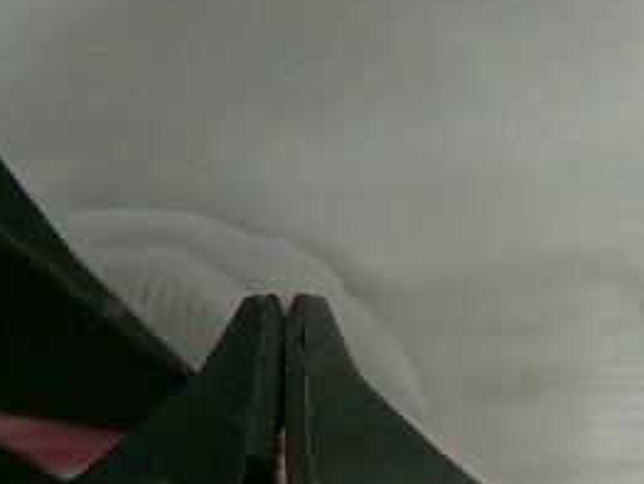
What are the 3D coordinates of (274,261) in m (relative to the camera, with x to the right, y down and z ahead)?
(-0.013, 0.005, 0.249)

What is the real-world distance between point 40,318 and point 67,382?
12 mm

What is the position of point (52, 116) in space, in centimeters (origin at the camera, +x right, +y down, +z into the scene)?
(-7.4, -3.4, 25.9)

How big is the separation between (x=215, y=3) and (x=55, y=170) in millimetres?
69

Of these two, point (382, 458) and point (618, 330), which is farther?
point (618, 330)

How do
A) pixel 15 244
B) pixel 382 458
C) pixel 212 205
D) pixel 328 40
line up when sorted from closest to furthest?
1. pixel 382 458
2. pixel 15 244
3. pixel 328 40
4. pixel 212 205

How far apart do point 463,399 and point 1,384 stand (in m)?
0.142

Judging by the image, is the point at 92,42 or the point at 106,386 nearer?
the point at 106,386

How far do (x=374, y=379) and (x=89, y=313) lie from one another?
0.133 m

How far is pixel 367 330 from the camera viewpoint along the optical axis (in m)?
0.251

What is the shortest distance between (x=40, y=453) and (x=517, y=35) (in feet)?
0.454

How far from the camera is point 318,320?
134mm

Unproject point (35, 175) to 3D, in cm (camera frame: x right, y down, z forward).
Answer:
(-8.1, -1.9, 26.7)

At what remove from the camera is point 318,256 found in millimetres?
250

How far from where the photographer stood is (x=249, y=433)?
9.3 centimetres

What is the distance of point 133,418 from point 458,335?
0.121 m

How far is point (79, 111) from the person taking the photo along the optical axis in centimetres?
25.7

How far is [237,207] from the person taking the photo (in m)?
0.252

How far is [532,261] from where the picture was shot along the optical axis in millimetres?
234

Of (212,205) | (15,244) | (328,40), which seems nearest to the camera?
(15,244)

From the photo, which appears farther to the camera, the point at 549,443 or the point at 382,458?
the point at 549,443

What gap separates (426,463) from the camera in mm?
86

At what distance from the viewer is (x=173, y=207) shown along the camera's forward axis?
258 millimetres
